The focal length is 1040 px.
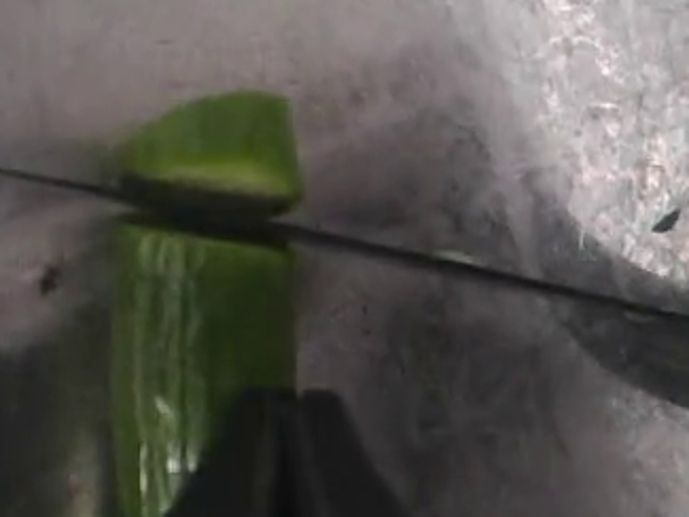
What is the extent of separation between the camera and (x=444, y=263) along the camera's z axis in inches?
6.63

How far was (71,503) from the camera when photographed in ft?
0.43

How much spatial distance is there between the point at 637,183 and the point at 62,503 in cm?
11.4

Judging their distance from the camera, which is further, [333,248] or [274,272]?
[333,248]

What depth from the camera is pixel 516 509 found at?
176 mm

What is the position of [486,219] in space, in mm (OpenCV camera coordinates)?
(23, -7, 173)

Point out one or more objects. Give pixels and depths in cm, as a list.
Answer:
- vegetable [200, 344]: 12.2 cm
- plate [613, 47]: 18.9 cm
- knife [450, 268]: 16.9 cm

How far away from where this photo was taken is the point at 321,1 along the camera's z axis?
15.6cm

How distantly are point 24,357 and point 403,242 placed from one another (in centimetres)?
6.2

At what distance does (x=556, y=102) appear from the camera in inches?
7.15

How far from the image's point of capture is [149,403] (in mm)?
122

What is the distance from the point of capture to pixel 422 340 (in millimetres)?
167

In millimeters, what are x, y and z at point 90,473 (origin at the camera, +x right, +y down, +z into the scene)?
(-33, 27, 134)

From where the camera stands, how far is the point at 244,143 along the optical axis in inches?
5.03

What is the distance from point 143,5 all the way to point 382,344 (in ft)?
0.20

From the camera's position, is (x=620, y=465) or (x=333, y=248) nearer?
(x=333, y=248)

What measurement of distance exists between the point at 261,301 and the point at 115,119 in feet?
0.12

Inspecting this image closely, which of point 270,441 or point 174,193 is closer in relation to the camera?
point 270,441
